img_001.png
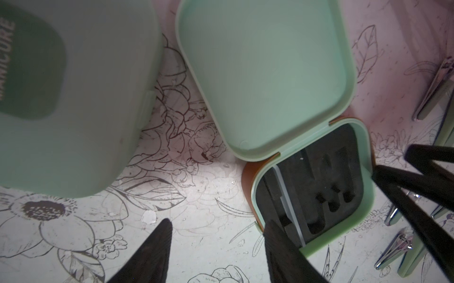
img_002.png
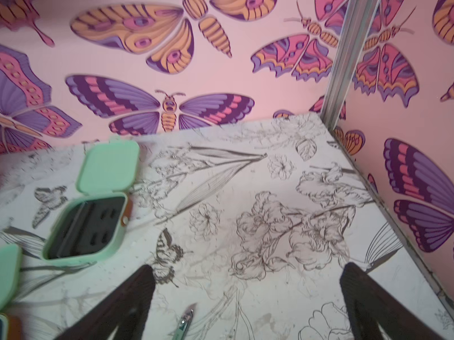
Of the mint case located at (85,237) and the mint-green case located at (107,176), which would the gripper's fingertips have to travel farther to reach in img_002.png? mint-green case
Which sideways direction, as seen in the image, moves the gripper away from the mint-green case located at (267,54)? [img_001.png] left
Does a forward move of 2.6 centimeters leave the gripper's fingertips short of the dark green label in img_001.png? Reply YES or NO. NO.
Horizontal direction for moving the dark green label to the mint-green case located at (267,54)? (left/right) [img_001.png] right
